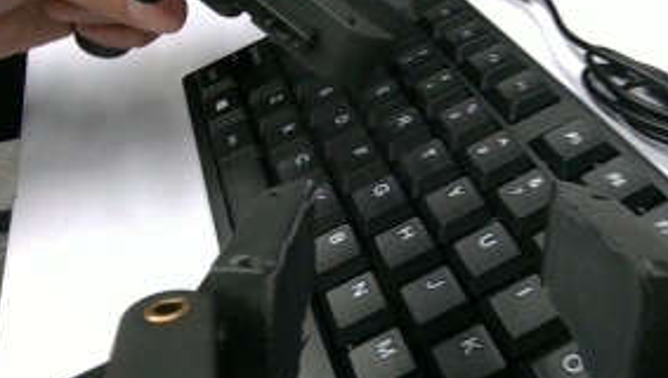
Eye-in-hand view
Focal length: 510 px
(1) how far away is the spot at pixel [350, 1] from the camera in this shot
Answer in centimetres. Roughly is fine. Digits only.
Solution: 17
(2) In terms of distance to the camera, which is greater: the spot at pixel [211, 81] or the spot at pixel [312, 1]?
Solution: spot at pixel [211, 81]
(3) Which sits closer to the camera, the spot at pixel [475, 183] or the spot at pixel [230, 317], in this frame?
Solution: spot at pixel [230, 317]
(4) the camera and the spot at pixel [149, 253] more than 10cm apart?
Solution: Yes
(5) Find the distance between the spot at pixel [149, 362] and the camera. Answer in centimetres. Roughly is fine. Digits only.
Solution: 6
